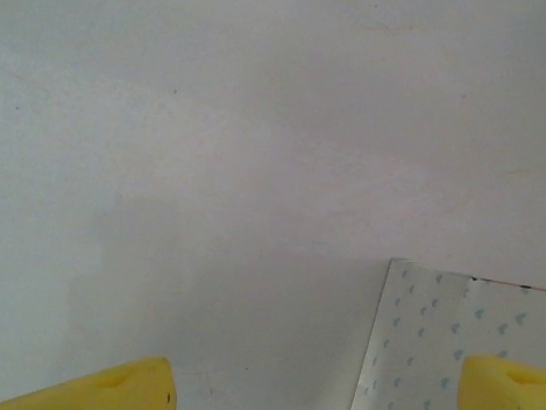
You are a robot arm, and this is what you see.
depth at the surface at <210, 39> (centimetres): 18.5
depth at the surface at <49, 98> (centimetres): 16.8
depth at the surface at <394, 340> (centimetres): 17.6
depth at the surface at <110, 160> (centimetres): 17.3
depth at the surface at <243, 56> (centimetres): 18.8
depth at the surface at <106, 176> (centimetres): 17.2
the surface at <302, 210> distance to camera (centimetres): 19.1
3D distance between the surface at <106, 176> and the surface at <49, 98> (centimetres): 3.3
